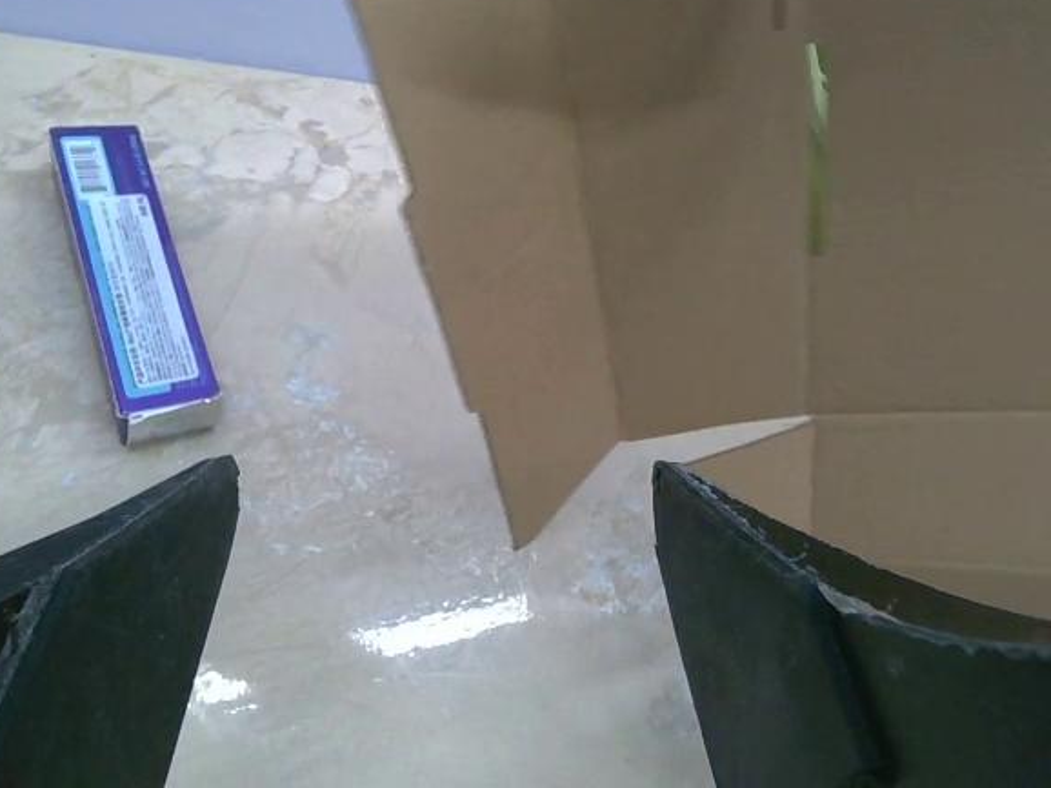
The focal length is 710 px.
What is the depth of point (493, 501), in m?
0.439
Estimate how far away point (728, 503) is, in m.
0.114
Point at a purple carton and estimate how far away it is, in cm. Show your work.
Position in the image: (133, 279)
Edges: (86, 289), (180, 266)
Size in pixels = sqrt((180 - 86)**2 + (289 - 266)**2) = 97 px
True size ~ 4.8 cm
Depth = focal length * true size / size in pixels = 710 * 4.8 / 97 = 35.1 cm
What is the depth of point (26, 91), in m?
0.449
